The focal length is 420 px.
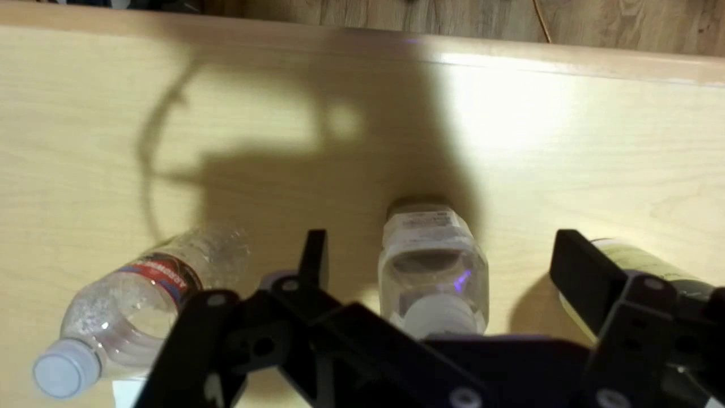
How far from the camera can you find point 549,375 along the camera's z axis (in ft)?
0.281

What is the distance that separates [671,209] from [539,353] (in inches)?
14.45

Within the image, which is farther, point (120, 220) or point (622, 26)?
point (622, 26)

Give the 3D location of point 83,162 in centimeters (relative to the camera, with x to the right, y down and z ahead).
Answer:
(-27.9, -4.3, 41.4)

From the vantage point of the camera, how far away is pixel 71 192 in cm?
42.2

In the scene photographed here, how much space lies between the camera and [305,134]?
38.9 centimetres

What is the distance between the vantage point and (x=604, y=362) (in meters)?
0.079

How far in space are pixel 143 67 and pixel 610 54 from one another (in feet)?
1.375

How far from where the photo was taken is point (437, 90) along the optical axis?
0.370 metres

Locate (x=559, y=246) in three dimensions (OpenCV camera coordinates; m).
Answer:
(0.073, 0.015, 0.156)

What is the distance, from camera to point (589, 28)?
41.20 inches

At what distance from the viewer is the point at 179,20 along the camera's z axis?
0.383 metres

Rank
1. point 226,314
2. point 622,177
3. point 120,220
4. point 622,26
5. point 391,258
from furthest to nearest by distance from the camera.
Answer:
1. point 622,26
2. point 120,220
3. point 622,177
4. point 391,258
5. point 226,314

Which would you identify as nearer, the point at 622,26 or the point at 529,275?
the point at 529,275

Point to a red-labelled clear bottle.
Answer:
(165, 283)

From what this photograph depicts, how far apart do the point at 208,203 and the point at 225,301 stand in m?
0.327

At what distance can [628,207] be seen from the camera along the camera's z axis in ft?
1.231

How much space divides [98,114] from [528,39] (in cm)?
100.6
